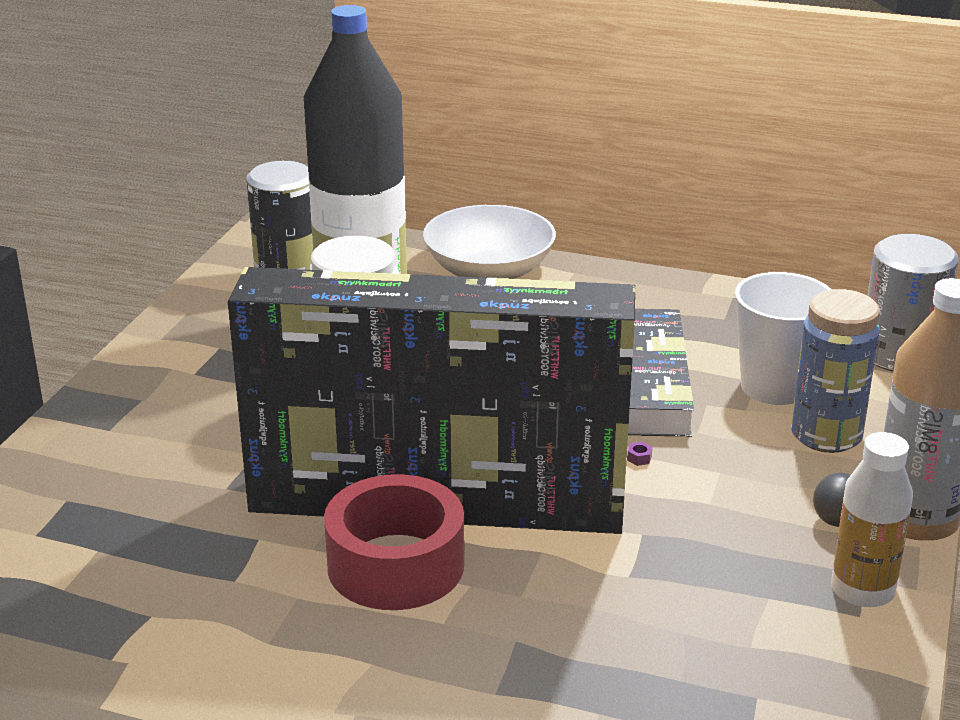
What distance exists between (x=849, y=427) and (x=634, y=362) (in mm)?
201

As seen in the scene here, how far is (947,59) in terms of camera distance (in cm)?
166.9

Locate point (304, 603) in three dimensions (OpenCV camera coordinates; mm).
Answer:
(-130, 180, 1133)

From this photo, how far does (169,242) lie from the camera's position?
3.511 metres

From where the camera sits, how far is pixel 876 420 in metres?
1.343

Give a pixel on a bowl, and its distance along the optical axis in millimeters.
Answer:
[489, 241], 1621 millimeters

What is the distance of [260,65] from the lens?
450.0 centimetres

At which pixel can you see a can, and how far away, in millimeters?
[906, 287], 1363 millimeters

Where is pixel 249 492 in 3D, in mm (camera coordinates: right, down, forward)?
(-183, 105, 1218)

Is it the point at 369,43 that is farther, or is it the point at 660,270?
the point at 660,270

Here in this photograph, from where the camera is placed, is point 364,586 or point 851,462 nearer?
point 364,586

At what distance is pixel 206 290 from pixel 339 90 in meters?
0.310

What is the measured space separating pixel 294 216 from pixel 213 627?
1.663 feet

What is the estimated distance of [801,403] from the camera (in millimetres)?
1290

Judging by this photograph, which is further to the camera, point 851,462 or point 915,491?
point 851,462

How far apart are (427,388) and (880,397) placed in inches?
18.02

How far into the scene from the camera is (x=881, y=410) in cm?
135.7

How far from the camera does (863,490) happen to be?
108.7 cm

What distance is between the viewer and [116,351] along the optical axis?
1.446 m
